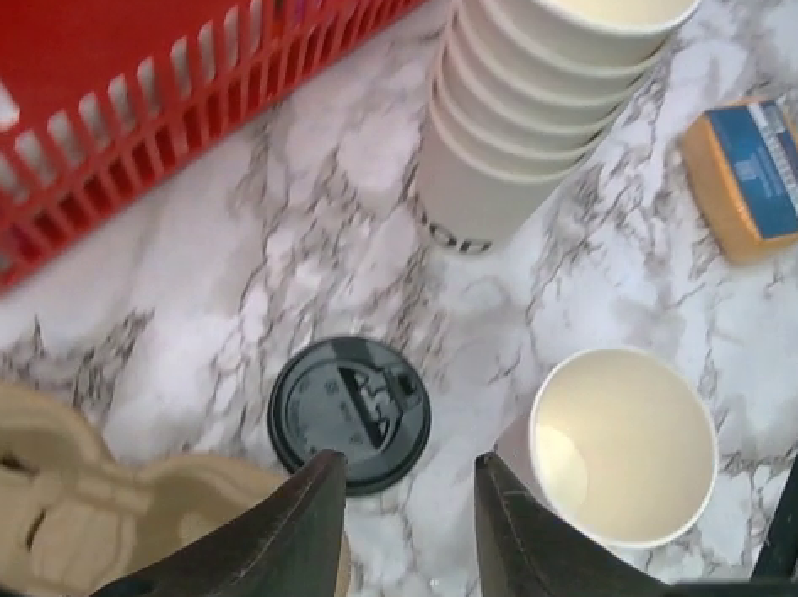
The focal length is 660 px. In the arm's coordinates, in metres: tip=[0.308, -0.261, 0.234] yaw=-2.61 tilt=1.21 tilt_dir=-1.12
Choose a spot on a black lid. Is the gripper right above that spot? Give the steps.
Black lid: pixel (348, 397)
Going straight down, the gripper lands at: (344, 548)
Error right in the image ≈ -0.002 m
Error up in the image ≈ 0.078 m
Image right, in the arm's axes = (cos(yaw), sin(yaw)) = (cos(-2.61), sin(-2.61)) = (-0.862, -0.507)
Image up, in the arm's axes = (-sin(yaw), cos(yaw)) = (0.507, -0.862)
Move = error right × image right + error up × image up = -0.002 × (-0.862, -0.507) + 0.078 × (0.507, -0.862) = (0.041, -0.066) m
New position = tip + move = (0.308, -0.261) + (0.041, -0.066) = (0.349, -0.327) m
Distance to move = √(0.041² + (-0.066)²) = 0.078 m
Lined up (within 0.02 m)? 0.078 ≥ 0.02, so no
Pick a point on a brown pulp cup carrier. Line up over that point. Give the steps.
Brown pulp cup carrier: pixel (10, 489)
Going straight down, the gripper lands at: (344, 548)
Error right in the image ≈ -0.157 m
Error up in the image ≈ 0.021 m
Image right, in the arm's axes = (cos(yaw), sin(yaw)) = (cos(-2.61), sin(-2.61)) = (-0.862, -0.507)
Image up, in the arm's axes = (-sin(yaw), cos(yaw)) = (0.507, -0.862)
Move = error right × image right + error up × image up = -0.157 × (-0.862, -0.507) + 0.021 × (0.507, -0.862) = (0.146, 0.061) m
New position = tip + move = (0.308, -0.261) + (0.146, 0.061) = (0.454, -0.200) m
Distance to move = √(0.146² + 0.061²) = 0.158 m
Already lined up (within 0.02 m)? 0.158 ≥ 0.02, so no
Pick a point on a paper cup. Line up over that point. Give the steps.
Paper cup: pixel (609, 29)
Going straight down, the gripper lands at: (344, 548)
Error right in the image ≈ 0.071 m
Error up in the image ≈ 0.156 m
Image right, in the arm's axes = (cos(yaw), sin(yaw)) = (cos(-2.61), sin(-2.61)) = (-0.862, -0.507)
Image up, in the arm's axes = (-sin(yaw), cos(yaw)) = (0.507, -0.862)
Move = error right × image right + error up × image up = 0.071 × (-0.862, -0.507) + 0.156 × (0.507, -0.862) = (0.018, -0.170) m
New position = tip + move = (0.308, -0.261) + (0.018, -0.170) = (0.326, -0.431) m
Distance to move = √(0.018² + (-0.170)²) = 0.171 m
Already lined up (within 0.02 m)? 0.171 ≥ 0.02, so no
